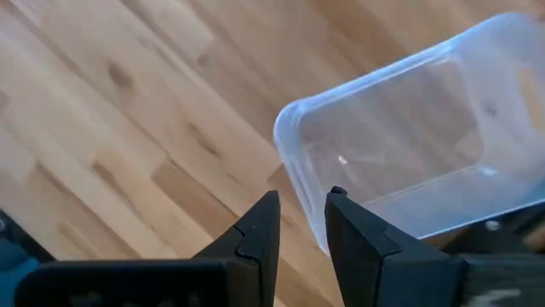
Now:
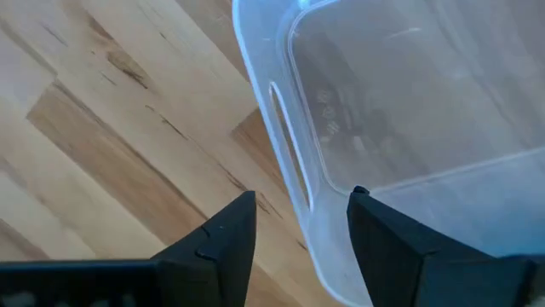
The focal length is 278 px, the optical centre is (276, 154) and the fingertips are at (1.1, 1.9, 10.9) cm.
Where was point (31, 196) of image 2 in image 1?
[147, 226]
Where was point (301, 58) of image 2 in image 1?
[305, 137]
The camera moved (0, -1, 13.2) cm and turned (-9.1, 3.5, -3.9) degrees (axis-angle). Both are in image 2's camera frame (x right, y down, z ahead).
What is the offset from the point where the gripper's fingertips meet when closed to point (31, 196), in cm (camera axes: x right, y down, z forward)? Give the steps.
In image 1: (147, 226)
Lens distortion: small
Corrected for the turn = (147, 226) rotated by (9.1, -3.5, 3.9) degrees = (126, 172)
Shift in x = 126 − 31 = 95 px
Pixels from centre = 126 − 276 = -150 px
Depth = (focal length × move right − pixels from centre × move ahead) ÷ shift = (278 × 0 − (-150) × 13.2) ÷ 95 = (0 − (-1980)) ÷ 95 = 1980 ÷ 95 = 20.8 cm
Right of the camera ≈ -18.6 cm
Down from the camera ≈ 3.2 cm
Offset = (right, down, depth) − fingertips = (-18.6, 3.2, 20.8) − (1.1, 1.9, 10.9) = (-19.7, 1.3, 9.9) cm
Would closing now pinch that exact spot? no
